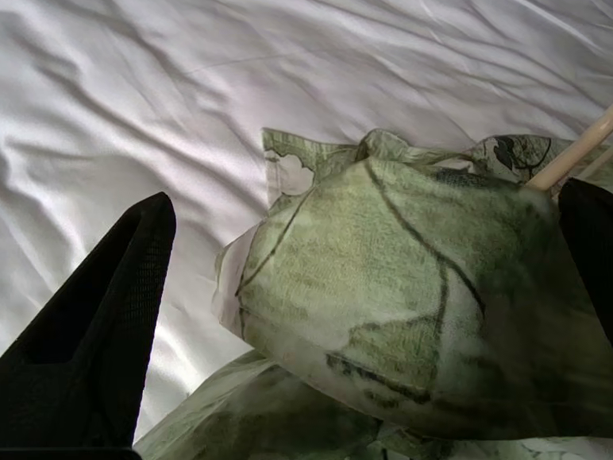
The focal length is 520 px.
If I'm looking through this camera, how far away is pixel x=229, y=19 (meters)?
0.370
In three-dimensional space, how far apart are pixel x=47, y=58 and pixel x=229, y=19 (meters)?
0.125
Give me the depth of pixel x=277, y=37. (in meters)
0.370
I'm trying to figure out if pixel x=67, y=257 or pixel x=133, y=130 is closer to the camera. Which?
pixel x=67, y=257
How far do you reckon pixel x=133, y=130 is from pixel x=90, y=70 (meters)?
0.053
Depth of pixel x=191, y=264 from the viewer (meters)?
0.276
